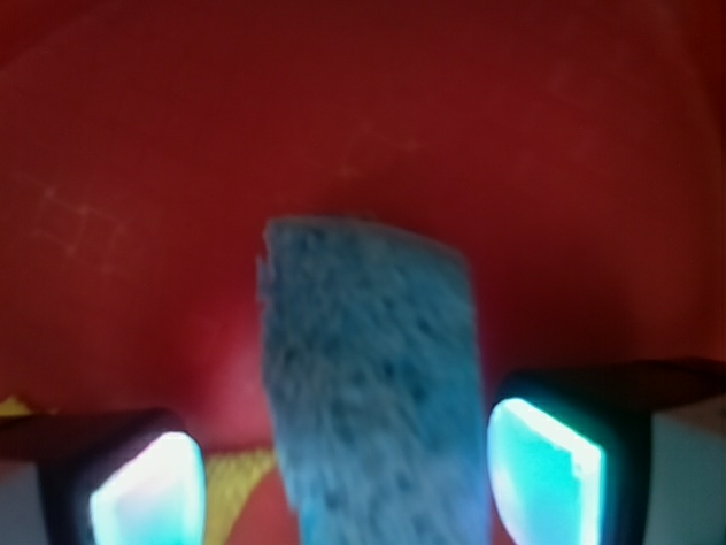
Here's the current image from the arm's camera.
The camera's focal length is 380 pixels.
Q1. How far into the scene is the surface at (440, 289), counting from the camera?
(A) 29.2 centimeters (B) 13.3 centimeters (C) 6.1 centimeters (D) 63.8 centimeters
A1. (C) 6.1 centimeters

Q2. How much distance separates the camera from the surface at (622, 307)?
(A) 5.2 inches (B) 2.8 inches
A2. (B) 2.8 inches

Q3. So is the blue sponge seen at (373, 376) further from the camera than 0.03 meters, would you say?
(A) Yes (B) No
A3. (A) Yes

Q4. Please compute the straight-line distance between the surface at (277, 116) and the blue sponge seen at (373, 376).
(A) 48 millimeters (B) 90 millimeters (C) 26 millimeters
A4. (A) 48 millimeters

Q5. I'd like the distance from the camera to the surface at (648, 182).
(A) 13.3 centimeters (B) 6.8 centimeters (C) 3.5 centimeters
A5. (B) 6.8 centimeters

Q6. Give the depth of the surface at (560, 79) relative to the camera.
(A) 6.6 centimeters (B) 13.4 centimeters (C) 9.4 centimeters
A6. (A) 6.6 centimeters

